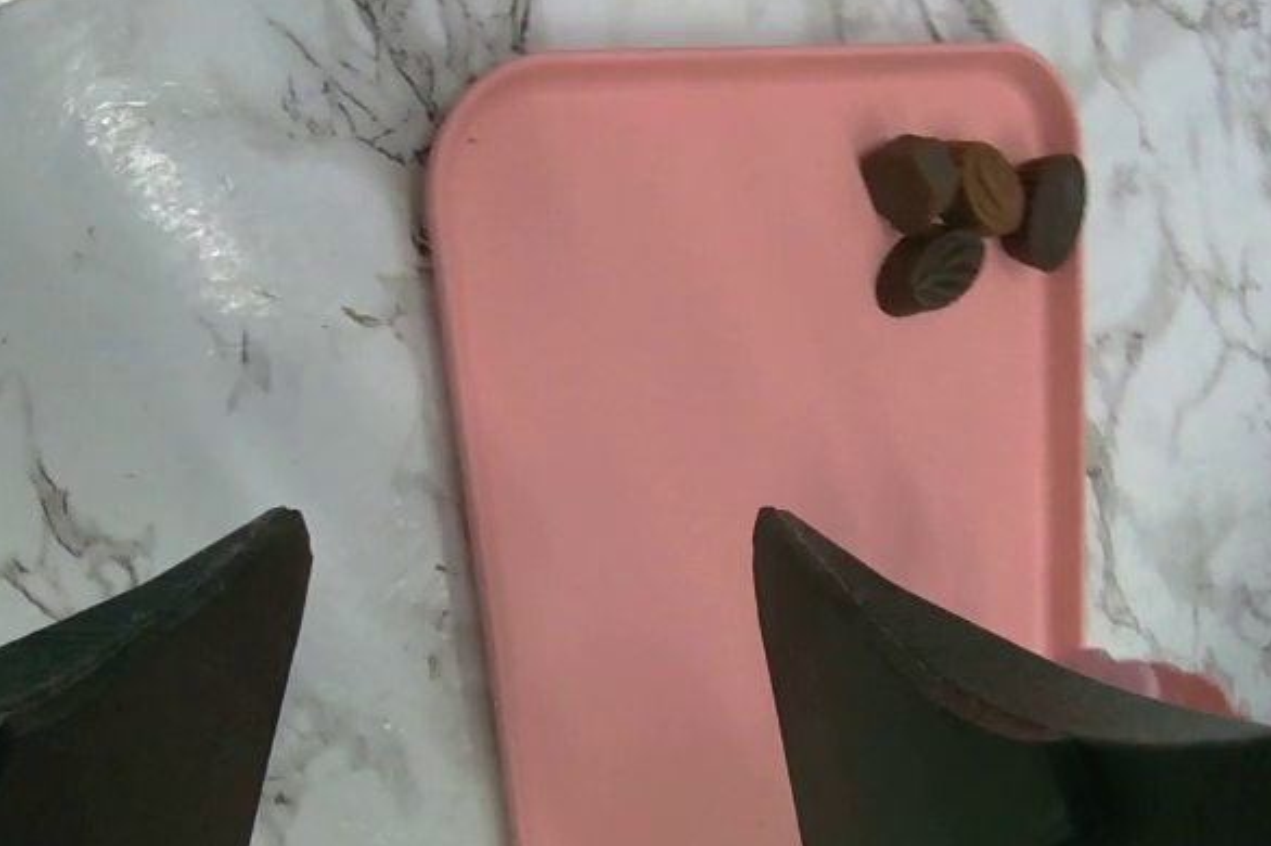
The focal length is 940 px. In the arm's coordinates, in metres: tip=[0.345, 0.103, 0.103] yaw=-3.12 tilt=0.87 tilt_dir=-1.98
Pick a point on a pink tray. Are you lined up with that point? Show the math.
Pink tray: pixel (688, 378)
Where the gripper would land if lowered vertically: (374, 452)
Gap right in the image ≈ 0.087 m
Gap up in the image ≈ 0.015 m
Image right, in the arm's axes = (cos(yaw), sin(yaw)) = (cos(-3.12), sin(-3.12)) = (-1.000, -0.022)
Image up, in the arm's axes = (-sin(yaw), cos(yaw)) = (0.022, -1.000)
Move = gap right × image right + gap up × image up = 0.087 × (-1.000, -0.022) + 0.015 × (0.022, -1.000) = (-0.087, -0.017) m
Goal = tip + move = (0.345, 0.103) + (-0.087, -0.017) = (0.258, 0.086) m
Length of the move = √((-0.087)² + (-0.017)²) = 0.089 m
Lined up (within 0.02 m)? 0.089 ≥ 0.02, so no
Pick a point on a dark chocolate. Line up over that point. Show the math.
Dark chocolate: pixel (931, 267)
Where the gripper would land if lowered vertically: (374, 452)
Gap right in the image ≈ 0.162 m
Gap up in the image ≈ 0.048 m
Image right, in the arm's axes = (cos(yaw), sin(yaw)) = (cos(-3.12), sin(-3.12)) = (-1.000, -0.022)
Image up, in the arm's axes = (-sin(yaw), cos(yaw)) = (0.022, -1.000)
Move = gap right × image right + gap up × image up = 0.162 × (-1.000, -0.022) + 0.048 × (0.022, -1.000) = (-0.161, -0.052) m
Goal = tip + move = (0.345, 0.103) + (-0.161, -0.052) = (0.184, 0.051) m
Length of the move = √((-0.161)² + (-0.052)²) = 0.169 m
Already lined up (within 0.02 m)? 0.169 ≥ 0.02, so no
